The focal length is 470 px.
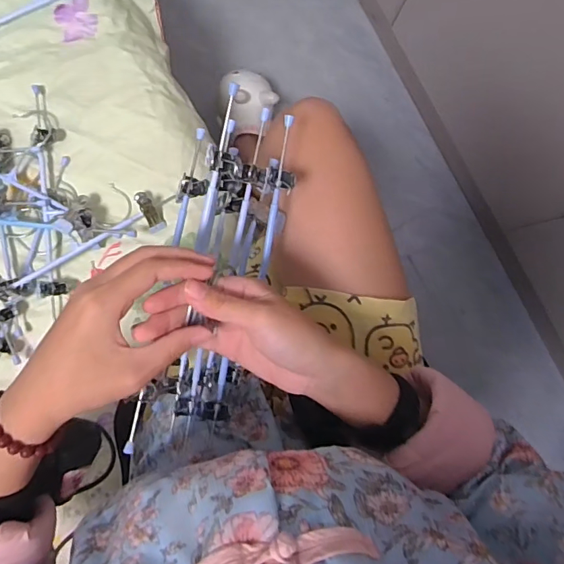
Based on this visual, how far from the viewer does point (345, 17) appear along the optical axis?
1.033 metres

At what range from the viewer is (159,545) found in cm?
25.5

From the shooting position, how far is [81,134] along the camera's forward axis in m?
0.575

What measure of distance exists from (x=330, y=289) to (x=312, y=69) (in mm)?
776

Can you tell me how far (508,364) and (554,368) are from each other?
91 mm

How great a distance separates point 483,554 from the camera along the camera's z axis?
0.750 feet

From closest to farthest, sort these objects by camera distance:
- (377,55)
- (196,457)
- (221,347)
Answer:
(221,347) < (196,457) < (377,55)

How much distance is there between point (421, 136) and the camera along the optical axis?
1.043 m

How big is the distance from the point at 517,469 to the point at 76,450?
0.336m

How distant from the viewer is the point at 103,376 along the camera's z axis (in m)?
0.292

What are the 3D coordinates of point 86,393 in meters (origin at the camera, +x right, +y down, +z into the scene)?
(-0.122, 0.070, 0.292)

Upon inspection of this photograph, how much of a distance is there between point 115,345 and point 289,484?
0.442 feet

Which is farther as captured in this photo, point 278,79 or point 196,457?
point 278,79

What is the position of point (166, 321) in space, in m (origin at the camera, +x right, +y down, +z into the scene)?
(-0.077, 0.026, 0.312)

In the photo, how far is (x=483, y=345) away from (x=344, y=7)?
82.4 centimetres

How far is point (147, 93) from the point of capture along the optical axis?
1.894 ft

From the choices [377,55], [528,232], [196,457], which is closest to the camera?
[196,457]

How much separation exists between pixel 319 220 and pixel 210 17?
80.0 cm

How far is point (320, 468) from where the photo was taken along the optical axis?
0.933 feet

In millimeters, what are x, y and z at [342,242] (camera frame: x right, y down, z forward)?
(57, -37, 445)

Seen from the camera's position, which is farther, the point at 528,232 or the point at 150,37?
the point at 528,232

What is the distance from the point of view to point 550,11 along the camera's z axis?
671mm

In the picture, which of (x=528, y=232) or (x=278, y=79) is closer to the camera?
(x=528, y=232)
